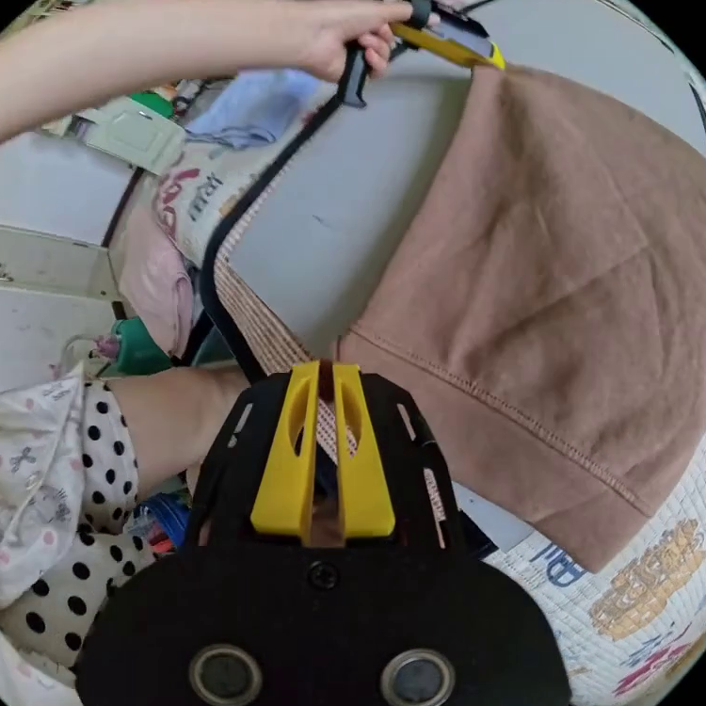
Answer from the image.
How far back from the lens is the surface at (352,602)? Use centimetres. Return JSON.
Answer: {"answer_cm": 3.7}
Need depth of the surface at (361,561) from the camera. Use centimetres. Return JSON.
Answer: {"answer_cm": 4.5}
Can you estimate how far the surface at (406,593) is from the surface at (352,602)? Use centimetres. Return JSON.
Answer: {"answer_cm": 1.1}
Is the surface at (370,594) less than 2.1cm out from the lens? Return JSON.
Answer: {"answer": false}
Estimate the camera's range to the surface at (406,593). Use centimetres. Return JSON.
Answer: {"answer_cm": 3.9}
